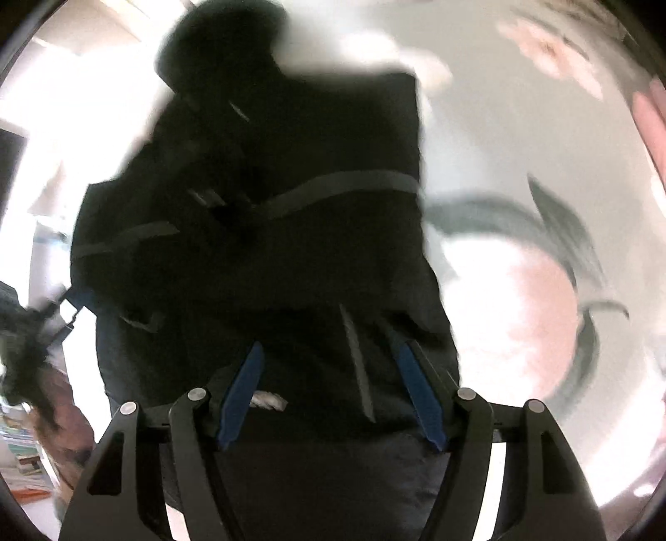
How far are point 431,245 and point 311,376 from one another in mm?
142

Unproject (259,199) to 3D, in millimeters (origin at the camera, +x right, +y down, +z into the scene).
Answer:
(-61, -66, 207)

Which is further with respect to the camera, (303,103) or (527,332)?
(303,103)

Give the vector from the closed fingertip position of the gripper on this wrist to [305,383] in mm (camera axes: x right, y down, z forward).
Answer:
(-21, 50, 61)

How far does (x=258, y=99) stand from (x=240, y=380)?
0.271 metres

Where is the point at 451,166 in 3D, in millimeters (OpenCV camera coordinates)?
(108, -98, 192)

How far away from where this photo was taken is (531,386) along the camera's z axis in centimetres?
15.7

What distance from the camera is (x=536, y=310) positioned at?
0.537 feet

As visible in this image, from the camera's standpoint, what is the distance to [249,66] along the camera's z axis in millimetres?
226

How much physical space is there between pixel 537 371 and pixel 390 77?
31.8 centimetres

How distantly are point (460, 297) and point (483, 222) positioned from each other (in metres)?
0.068

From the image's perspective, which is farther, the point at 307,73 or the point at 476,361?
the point at 307,73

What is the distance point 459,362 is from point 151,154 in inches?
16.92

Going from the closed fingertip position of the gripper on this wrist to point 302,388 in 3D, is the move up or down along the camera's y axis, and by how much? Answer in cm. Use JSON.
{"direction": "down", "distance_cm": 5.5}

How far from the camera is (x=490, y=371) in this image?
17.1 centimetres

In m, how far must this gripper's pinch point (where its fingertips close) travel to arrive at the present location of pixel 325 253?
0.080

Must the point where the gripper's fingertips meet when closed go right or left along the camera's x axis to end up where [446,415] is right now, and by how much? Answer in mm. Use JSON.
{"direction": "right", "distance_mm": 36}

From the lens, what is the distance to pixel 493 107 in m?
0.181

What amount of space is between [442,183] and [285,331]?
0.183 metres

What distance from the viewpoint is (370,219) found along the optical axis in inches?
7.16

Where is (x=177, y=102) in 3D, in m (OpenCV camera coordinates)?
(-0.217, -0.246, 0.247)

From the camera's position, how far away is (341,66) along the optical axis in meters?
0.225

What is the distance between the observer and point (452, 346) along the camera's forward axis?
17.6 centimetres

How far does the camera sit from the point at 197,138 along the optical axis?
0.230m

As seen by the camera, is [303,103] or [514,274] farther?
[303,103]
